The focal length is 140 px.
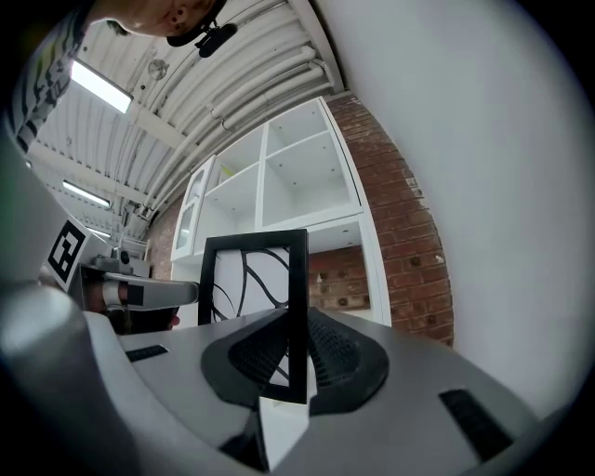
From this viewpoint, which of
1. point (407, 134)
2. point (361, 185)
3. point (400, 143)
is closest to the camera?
point (361, 185)

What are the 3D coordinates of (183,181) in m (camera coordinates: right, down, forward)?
(-1.626, -0.785, 1.593)

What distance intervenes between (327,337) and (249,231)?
76.0 cm

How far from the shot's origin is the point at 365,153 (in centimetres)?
67.2

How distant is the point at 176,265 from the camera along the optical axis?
67.9cm

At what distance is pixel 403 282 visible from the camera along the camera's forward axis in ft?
1.485

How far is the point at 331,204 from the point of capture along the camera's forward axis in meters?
0.592

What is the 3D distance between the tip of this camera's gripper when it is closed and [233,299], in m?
0.056

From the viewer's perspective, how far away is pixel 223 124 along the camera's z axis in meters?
1.024

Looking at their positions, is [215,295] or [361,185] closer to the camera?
[215,295]

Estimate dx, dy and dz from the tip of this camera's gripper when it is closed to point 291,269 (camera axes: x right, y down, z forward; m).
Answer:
(0.001, -0.025, 0.012)

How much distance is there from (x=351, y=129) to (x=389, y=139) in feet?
0.852

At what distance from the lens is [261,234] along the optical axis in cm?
13.0

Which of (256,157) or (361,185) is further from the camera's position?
(256,157)

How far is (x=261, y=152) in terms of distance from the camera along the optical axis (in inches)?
20.69

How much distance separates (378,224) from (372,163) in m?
0.351

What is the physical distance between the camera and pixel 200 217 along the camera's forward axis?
0.620 m

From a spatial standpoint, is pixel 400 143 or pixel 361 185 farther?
pixel 400 143

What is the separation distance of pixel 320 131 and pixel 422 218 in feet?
2.196

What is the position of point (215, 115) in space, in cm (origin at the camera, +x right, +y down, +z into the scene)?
(-74.8, -109.5, 92.0)

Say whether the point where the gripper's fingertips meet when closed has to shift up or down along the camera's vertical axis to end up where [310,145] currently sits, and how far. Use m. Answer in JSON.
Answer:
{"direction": "up", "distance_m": 0.382}

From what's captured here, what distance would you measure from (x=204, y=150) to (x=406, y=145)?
1809 mm

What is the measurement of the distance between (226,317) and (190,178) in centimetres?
222.2

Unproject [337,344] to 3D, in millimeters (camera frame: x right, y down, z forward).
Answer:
(23, 62, 68)

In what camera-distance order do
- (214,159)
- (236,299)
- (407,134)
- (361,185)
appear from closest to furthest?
(236,299) < (361,185) < (407,134) < (214,159)

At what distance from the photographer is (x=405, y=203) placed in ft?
1.721

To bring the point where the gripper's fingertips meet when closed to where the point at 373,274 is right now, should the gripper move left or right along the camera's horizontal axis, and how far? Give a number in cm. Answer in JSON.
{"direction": "right", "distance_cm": 15.1}
